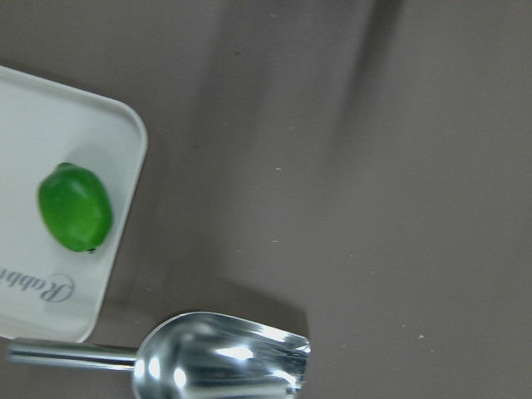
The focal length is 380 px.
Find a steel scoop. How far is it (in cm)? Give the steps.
Pixel: (202, 355)
Edges: (7, 355), (307, 355)
Span in the image = 307 - 7 = 300 px
Real span ≈ 23.9 cm
Depth = focal length × real span / span in the image = 380 × 23.9 / 300 = 30.3 cm
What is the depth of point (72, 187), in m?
0.292
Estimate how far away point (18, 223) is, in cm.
33.4
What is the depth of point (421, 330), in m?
0.350
